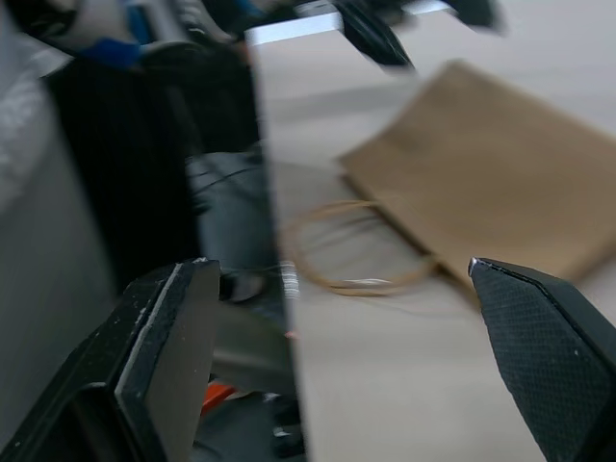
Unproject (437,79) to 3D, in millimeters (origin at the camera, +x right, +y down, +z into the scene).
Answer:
(120, -135, 334)

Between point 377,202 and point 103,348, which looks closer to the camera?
point 103,348

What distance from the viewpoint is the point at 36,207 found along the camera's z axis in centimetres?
22.4

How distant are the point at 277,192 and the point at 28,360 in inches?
8.90

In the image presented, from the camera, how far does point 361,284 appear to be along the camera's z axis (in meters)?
0.273

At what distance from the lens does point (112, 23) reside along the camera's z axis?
0.293 meters

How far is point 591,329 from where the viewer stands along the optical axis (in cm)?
6.3

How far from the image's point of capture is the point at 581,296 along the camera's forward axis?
0.071m

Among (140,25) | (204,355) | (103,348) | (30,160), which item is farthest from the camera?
(140,25)

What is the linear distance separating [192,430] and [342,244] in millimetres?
238

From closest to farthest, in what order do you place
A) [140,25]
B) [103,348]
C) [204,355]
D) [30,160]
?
[103,348] → [204,355] → [30,160] → [140,25]

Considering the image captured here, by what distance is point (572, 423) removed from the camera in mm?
65

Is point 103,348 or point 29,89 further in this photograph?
point 29,89

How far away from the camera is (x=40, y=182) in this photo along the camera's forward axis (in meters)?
0.231

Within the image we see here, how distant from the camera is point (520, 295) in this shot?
79 mm

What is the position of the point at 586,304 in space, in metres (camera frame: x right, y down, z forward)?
(0.052, 0.013, 0.069)

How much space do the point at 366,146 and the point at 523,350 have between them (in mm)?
272

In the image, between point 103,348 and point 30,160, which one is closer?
point 103,348

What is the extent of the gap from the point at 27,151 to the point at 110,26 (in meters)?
0.135

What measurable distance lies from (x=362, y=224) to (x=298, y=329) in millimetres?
108

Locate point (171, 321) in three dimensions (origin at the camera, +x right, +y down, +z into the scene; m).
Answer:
(-0.023, 0.016, 0.066)

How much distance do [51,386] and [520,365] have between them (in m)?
0.087

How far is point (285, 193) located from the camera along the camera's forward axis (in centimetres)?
35.7
